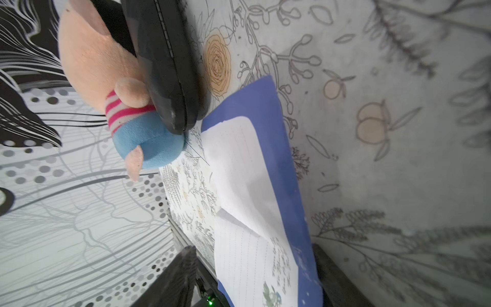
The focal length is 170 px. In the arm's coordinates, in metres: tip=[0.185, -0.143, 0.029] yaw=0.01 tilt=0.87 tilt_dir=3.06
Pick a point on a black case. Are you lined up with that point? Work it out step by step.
Black case: at (165, 67)
Where the gripper would land if it went straight down: (275, 230)
Offset right in the image ~ -0.091 m
Offset up in the image ~ 0.090 m
Image right, in the arm's axes = (cos(yaw), sin(yaw)) = (cos(0.01), sin(0.01)) = (1.000, 0.010)
Image up, in the arm's axes = (-sin(yaw), cos(yaw)) = (-0.010, 1.000)
Move = offset right * image right + offset up * image up = -0.091 * (1.000, 0.010) + 0.090 * (-0.010, 1.000) = (-0.092, 0.089) m
Target = tip + move = (0.185, -0.143) + (-0.092, 0.089) = (0.093, -0.054) m
Length of the move = sqrt((-0.092)**2 + 0.089**2) = 0.128 m
Lined up (within 0.02 m)? 0.128 >= 0.02, so no
